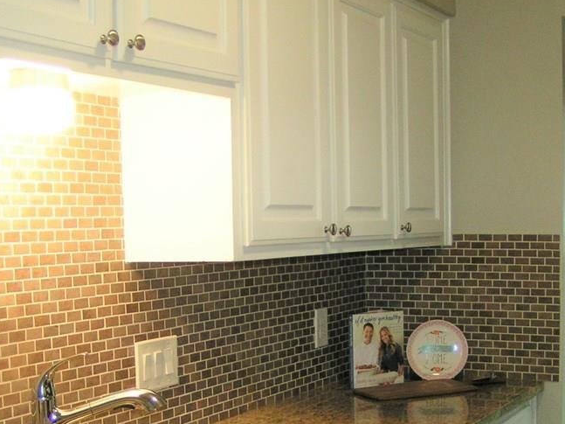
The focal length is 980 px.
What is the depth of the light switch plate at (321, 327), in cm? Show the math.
Endpoints: (321, 307), (321, 348)
Physical size ≈ 12.9 cm
Size in pixels = 348 - 307 = 41 px
Distance from the camera = focal length * physical size / size in pixels = 980 * 12.9 / 41 = 308.3 cm
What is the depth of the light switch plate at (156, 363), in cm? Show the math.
Endpoints: (156, 338), (156, 391)
Physical size ≈ 12.8 cm
Size in pixels = 391 - 338 = 53 px
Distance from the camera = focal length * physical size / size in pixels = 980 * 12.8 / 53 = 236.7 cm
